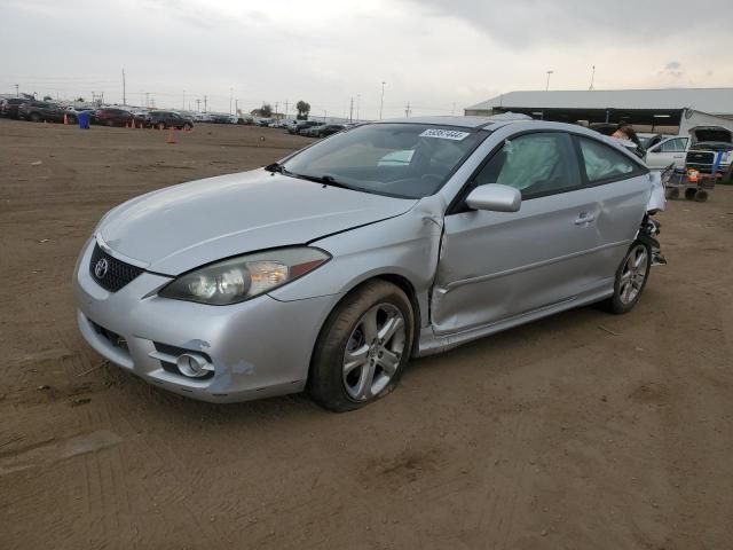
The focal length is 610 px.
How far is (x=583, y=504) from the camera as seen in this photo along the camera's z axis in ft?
8.61

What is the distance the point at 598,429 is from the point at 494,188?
1420mm

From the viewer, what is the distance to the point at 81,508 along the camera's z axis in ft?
7.80

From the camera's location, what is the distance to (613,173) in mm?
4785

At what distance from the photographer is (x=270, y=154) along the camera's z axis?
22.4 m

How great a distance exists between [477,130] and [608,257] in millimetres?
1600

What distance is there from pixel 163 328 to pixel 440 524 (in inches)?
56.4

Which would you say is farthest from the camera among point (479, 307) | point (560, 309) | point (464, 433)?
point (560, 309)

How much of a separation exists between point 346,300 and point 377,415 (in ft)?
2.16

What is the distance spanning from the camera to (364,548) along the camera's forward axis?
90.1 inches

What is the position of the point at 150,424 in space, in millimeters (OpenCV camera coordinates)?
(-1048, 725, 2961)

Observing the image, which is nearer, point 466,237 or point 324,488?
point 324,488

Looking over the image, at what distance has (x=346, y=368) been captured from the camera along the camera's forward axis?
307 cm

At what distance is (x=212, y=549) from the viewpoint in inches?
87.4

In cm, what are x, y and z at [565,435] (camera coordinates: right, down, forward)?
(104, 84, 318)

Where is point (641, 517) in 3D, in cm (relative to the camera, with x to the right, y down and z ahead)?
(116, 102, 257)

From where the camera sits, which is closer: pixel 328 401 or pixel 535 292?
pixel 328 401

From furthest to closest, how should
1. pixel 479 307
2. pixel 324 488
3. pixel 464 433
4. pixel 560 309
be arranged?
pixel 560 309
pixel 479 307
pixel 464 433
pixel 324 488

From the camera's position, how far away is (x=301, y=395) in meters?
3.35

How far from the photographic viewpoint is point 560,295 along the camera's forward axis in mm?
4371

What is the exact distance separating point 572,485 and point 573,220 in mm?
2038

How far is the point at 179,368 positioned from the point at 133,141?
22.6 m

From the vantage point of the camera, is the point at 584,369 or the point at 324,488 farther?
the point at 584,369
